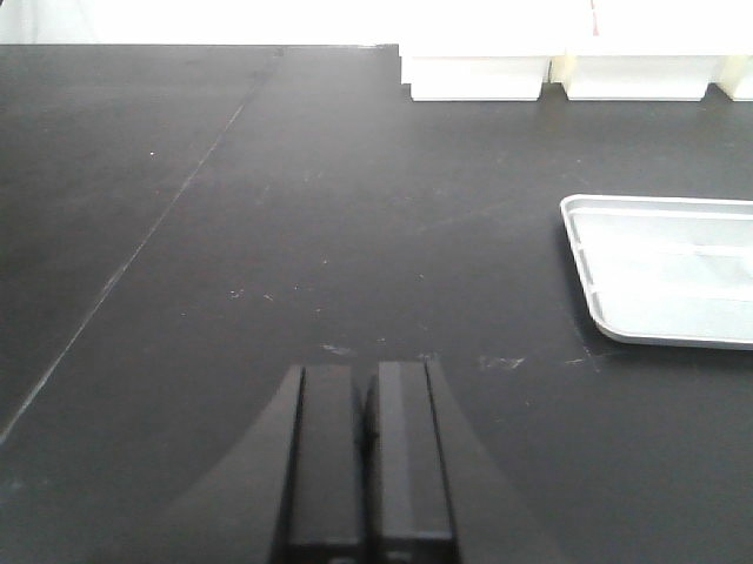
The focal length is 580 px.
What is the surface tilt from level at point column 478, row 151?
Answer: 0°
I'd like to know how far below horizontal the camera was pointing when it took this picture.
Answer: 38°
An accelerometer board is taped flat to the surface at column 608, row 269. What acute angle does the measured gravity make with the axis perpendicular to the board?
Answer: 2°
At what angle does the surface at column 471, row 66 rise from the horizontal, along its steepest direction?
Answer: 68°
